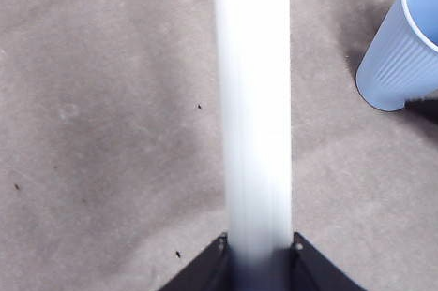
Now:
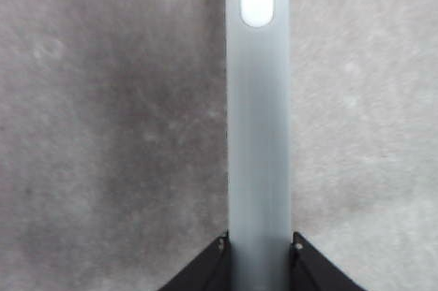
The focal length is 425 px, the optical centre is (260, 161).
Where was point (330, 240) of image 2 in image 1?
hidden
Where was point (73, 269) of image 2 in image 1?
[125, 239]
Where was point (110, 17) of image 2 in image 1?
[100, 80]
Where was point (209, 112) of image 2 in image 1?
[181, 124]
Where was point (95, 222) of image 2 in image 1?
[129, 209]
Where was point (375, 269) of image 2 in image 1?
[314, 194]
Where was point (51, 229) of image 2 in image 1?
[104, 220]
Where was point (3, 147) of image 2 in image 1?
[59, 178]
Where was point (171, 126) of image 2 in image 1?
[159, 139]
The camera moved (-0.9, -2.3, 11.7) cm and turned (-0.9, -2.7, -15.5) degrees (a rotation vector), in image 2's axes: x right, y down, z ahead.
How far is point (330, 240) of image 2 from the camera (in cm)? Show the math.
Match in image 1: hidden, so can't triangulate
Depth by eye ≈ 22.4 cm
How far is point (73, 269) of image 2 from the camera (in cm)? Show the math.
Match in image 1: (125, 239)
Lens distortion: small
Without the rotation = (125, 239) rotated by (0.9, 2.7, 15.5) degrees = (132, 196)
Disparity in y = 196 − 269 = -73 px
Pixels from centre = 196 − 161 = 35 px
Depth = (focal length × move down − pixels from centre × move ahead) / disparity = (425 × (-2.3) − 35 × 11.7) / (-73) = (-977.5 − 409.5) / (-73) = -1387 / (-73) = 19.0 cm
